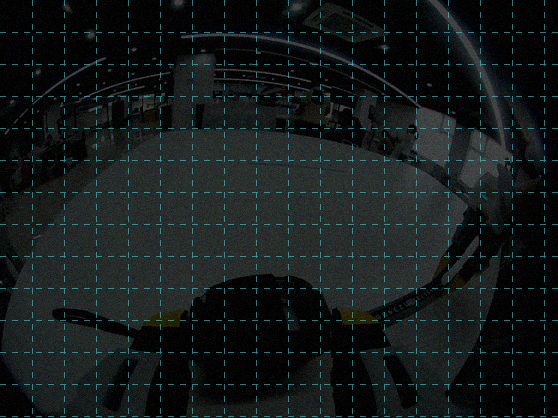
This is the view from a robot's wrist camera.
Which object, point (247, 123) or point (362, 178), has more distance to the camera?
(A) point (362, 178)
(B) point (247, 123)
(B)
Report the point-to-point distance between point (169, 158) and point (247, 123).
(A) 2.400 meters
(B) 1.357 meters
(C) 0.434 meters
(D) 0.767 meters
(D)
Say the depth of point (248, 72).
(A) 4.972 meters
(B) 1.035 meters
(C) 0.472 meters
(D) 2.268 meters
(A)
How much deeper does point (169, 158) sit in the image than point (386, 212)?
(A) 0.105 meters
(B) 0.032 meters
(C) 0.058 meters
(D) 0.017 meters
(A)
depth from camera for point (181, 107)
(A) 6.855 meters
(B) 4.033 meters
(B)
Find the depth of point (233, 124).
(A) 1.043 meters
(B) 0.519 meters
(A)
